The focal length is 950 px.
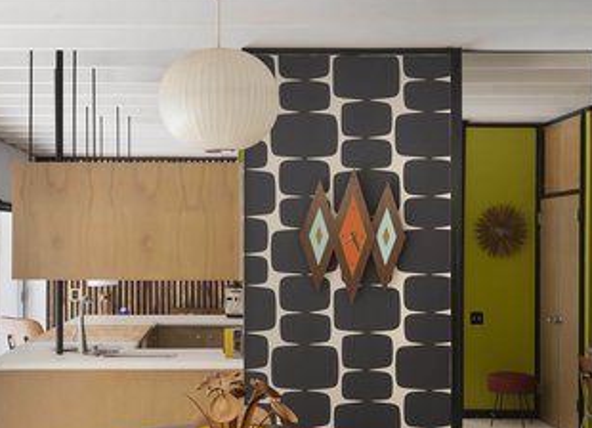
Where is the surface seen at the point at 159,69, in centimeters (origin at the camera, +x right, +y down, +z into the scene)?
(-98, -104, 678)

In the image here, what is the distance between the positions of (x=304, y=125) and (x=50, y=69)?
6.67 ft

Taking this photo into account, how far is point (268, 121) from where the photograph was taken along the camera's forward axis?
154 inches

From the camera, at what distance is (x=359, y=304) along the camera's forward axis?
19.0 ft

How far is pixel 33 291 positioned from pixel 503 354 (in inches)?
259

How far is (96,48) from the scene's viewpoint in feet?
18.4

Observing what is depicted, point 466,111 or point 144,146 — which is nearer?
point 466,111

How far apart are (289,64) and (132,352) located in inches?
84.4

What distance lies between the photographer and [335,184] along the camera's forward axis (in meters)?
5.82

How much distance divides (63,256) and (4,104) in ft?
8.85

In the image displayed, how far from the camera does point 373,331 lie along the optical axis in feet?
19.0

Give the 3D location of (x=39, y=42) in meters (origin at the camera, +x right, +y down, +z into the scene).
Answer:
(-1.51, -1.01, 5.49)

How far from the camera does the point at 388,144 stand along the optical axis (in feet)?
19.2

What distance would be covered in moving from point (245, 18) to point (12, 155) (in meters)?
7.41

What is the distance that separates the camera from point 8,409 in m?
5.61

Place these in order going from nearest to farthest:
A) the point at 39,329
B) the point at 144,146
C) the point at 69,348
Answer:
the point at 69,348 < the point at 39,329 < the point at 144,146

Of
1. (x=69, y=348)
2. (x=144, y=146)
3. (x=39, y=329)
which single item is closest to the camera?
(x=69, y=348)

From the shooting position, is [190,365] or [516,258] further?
[516,258]

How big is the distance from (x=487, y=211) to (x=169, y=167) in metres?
4.39

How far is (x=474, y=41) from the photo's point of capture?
5774 mm

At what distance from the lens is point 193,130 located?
380 centimetres

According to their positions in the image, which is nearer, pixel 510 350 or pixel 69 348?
pixel 69 348

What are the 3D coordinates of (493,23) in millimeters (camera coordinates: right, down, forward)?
(1068, -1034, 5365)
